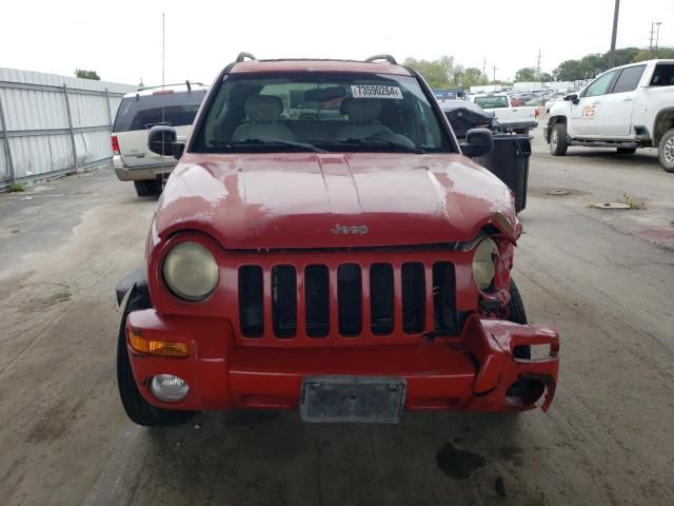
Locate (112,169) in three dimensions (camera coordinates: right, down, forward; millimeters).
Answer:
(-6516, -2426, 17453)

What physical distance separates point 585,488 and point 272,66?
3.01 m

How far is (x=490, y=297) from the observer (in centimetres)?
251

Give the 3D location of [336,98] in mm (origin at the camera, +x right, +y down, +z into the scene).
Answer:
(-3, -972, 3793)

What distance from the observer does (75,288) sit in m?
5.46

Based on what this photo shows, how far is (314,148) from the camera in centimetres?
334

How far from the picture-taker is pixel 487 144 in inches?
156

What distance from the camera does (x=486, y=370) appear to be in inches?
88.7

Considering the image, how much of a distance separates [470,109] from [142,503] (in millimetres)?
12919

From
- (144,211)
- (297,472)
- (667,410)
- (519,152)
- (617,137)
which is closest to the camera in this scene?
(297,472)

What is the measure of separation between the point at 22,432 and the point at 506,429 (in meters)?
2.45

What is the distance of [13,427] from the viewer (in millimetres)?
3113

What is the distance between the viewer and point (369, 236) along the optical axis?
7.65 feet

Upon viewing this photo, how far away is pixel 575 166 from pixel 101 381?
12.4 m

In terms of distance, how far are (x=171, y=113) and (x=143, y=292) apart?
7.60 meters

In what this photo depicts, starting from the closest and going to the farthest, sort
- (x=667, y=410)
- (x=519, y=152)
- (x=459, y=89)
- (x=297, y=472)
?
(x=297, y=472), (x=667, y=410), (x=519, y=152), (x=459, y=89)

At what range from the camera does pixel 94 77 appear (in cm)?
4694

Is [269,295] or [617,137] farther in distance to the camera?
[617,137]

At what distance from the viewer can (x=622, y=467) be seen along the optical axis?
8.82ft

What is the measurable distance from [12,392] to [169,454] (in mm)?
1291

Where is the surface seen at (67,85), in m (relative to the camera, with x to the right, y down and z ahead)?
(-7.12, -4.42, 15.95)

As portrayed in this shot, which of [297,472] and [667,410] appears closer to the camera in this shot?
[297,472]

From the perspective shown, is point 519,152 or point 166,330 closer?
point 166,330
